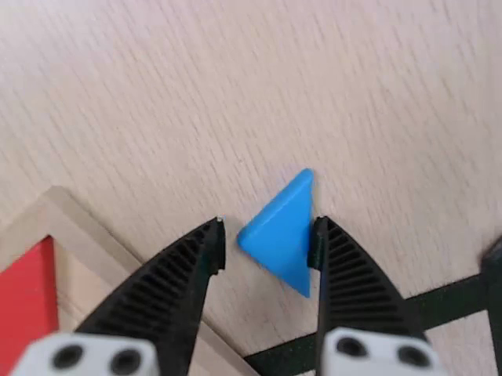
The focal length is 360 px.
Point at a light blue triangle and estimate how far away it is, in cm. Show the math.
Pixel: (281, 231)
Opposite edges: (240, 230), (309, 233)
Size in the image = sqrt((309 - 240)^2 + (233 - 230)^2) = 69 px
Physical size ≈ 2.5 cm
Depth = focal length * physical size / size in the image = 360 * 2.5 / 69 = 13.0 cm
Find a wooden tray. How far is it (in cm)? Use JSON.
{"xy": [74, 218], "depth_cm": 12.0}
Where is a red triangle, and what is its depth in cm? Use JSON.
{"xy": [28, 294], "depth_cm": 12.4}
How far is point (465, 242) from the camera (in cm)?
13.7
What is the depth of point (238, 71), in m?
0.113
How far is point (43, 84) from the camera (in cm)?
11.0
